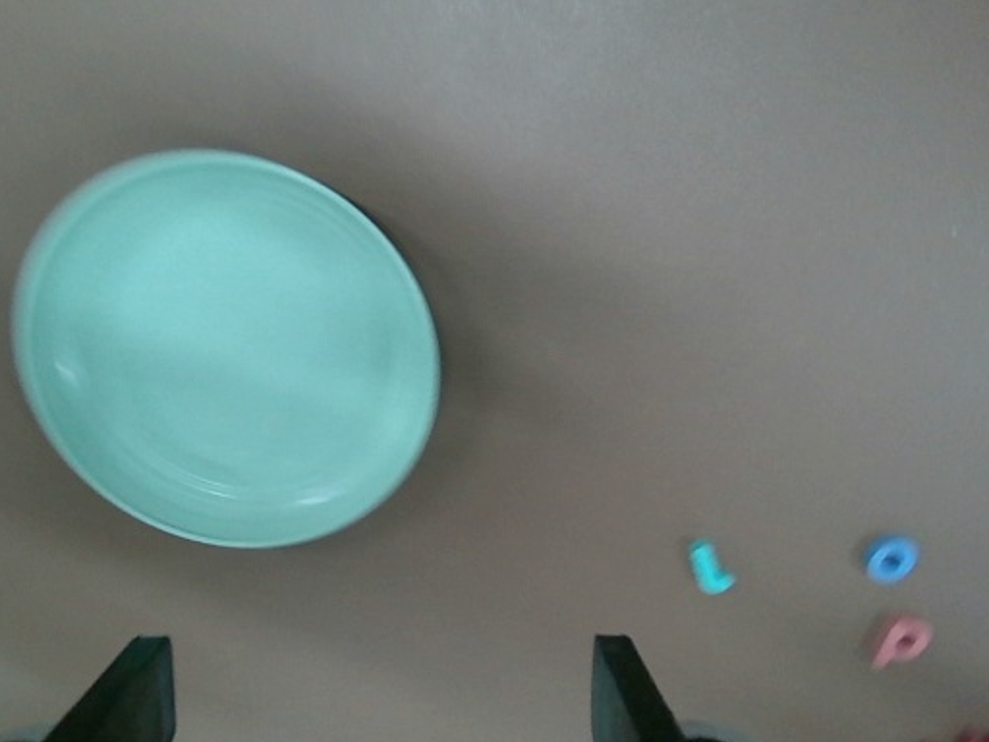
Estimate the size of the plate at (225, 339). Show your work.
Real span: about 20.1 cm
Opposite edges: (73, 196), (379, 502)
Span in the image = sqrt((379 - 73)^2 + (502 - 196)^2) = 433 px
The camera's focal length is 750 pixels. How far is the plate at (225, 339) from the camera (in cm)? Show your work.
Distance from the camera = focal length * real span / span in the image = 750 * 20.1 / 433 = 34.8 cm
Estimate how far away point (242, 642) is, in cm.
44.7
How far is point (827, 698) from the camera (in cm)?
45.2
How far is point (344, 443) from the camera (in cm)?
38.8
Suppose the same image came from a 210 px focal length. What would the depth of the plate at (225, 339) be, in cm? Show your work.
Distance from the camera = focal length * real span / span in the image = 210 * 20.1 / 433 = 9.7 cm
